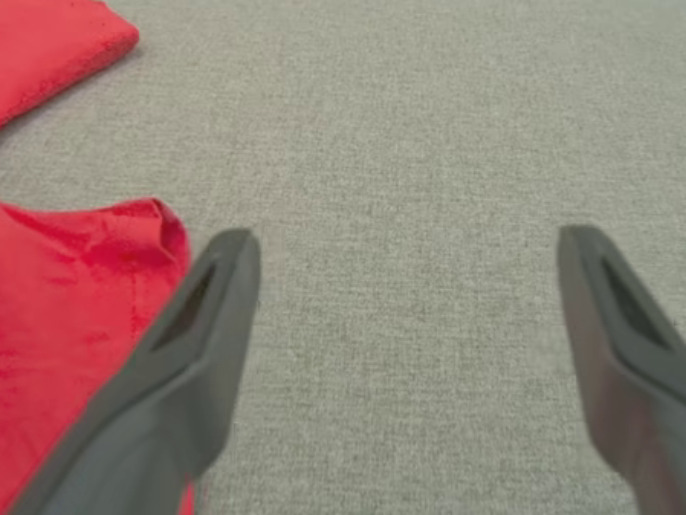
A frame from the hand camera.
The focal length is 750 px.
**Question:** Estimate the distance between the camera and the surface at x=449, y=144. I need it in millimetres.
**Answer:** 311 mm

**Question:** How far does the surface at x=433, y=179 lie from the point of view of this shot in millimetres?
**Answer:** 294 mm

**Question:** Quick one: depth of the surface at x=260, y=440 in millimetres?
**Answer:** 218 mm

